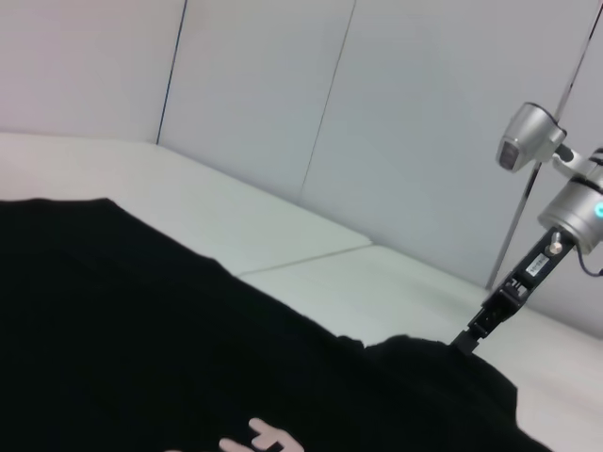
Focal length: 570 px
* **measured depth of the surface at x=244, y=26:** 44 inches
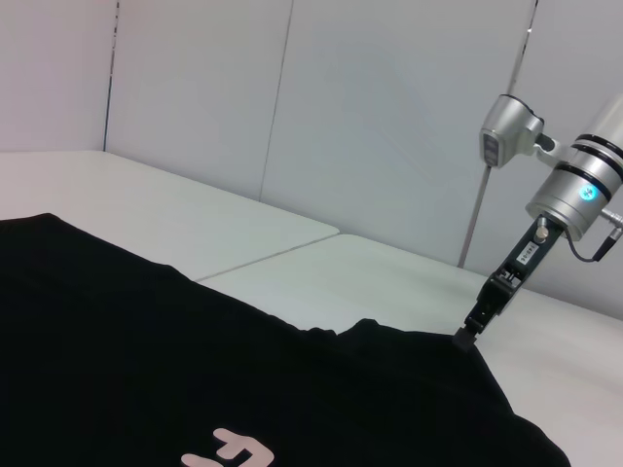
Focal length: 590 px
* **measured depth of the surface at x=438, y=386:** 20 inches
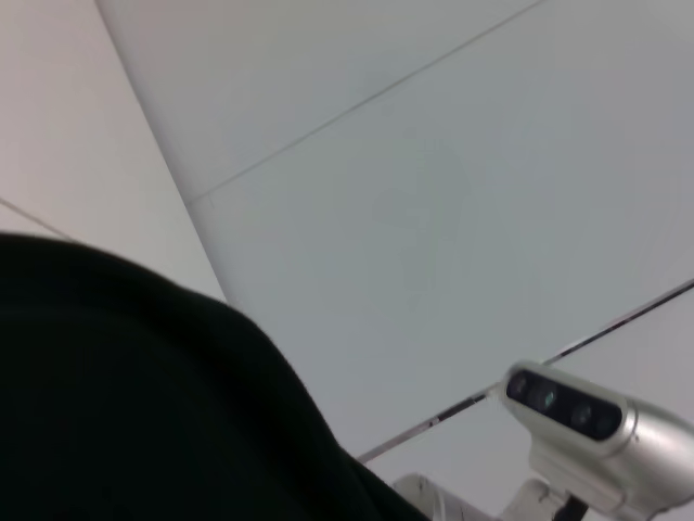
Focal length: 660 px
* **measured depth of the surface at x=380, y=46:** 33 inches
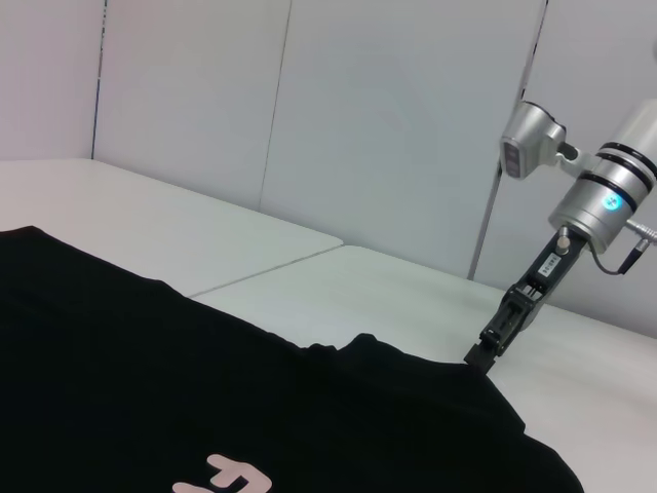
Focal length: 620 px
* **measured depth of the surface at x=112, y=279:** 26 inches
